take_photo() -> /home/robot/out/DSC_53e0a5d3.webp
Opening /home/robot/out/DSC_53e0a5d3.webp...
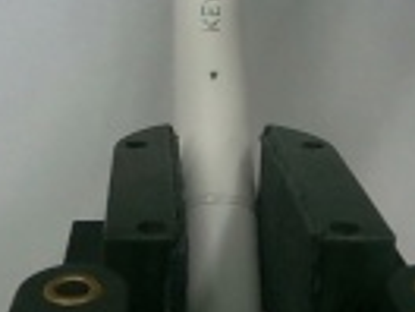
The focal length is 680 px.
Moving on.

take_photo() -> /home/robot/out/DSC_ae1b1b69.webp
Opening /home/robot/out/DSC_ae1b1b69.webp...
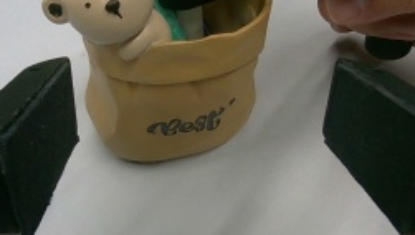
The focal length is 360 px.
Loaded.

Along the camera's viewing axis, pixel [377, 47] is 20.1 cm out.
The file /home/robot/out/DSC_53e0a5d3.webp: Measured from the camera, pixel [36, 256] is 15.0 cm away.
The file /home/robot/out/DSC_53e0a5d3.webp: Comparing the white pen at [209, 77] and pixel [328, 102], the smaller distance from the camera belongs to the white pen at [209, 77].
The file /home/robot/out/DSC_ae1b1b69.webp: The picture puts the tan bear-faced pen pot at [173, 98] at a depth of 14.1 cm.
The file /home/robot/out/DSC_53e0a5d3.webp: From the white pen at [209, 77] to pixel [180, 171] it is 1.6 cm.
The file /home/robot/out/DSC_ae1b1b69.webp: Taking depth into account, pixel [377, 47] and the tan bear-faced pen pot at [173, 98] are 12.6 cm apart.
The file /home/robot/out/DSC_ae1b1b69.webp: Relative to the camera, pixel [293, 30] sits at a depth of 24.8 cm.
